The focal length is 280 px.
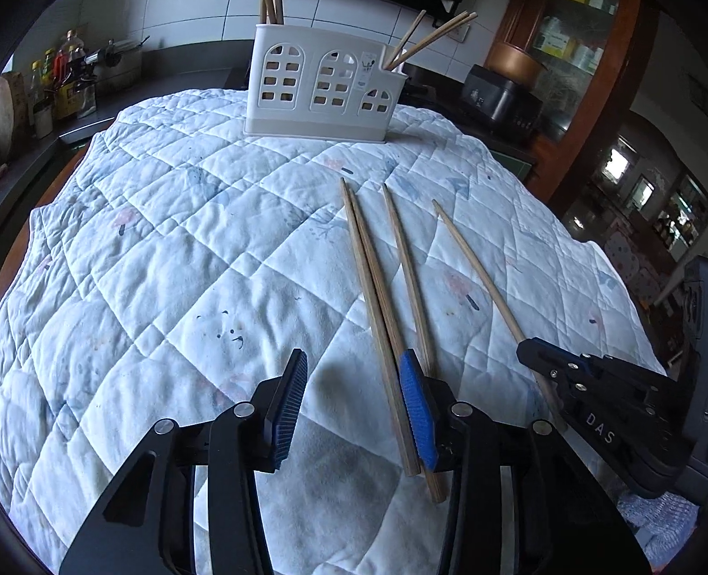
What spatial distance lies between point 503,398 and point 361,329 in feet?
0.333

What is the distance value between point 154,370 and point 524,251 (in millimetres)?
342

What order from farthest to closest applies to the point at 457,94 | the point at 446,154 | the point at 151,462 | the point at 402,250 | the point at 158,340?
1. the point at 457,94
2. the point at 446,154
3. the point at 402,250
4. the point at 158,340
5. the point at 151,462

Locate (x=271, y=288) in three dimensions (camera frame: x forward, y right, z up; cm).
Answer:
(15.9, -4.9, -0.1)

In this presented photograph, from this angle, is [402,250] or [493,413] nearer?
[493,413]

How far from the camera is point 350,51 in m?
0.226

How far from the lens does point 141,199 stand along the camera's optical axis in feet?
0.592

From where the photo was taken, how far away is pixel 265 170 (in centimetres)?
23.8

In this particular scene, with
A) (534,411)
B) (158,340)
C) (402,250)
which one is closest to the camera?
(158,340)

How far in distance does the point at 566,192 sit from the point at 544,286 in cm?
103.0

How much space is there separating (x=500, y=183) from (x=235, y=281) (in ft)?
1.367

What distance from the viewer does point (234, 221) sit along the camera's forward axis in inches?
7.36

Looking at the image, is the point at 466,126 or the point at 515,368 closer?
the point at 515,368

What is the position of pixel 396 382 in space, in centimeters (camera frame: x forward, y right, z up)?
(13.9, 2.2, -4.9)

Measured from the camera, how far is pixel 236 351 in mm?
130

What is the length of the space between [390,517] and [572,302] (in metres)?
0.282

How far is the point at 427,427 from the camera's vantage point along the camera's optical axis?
0.243ft

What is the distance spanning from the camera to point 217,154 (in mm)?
242

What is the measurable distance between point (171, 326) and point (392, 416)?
0.127 m

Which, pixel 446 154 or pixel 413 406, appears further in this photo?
pixel 446 154

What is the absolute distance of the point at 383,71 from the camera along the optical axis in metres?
0.258

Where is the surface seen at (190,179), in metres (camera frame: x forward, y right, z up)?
(0.209, -0.149, 0.099)

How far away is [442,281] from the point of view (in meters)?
0.198
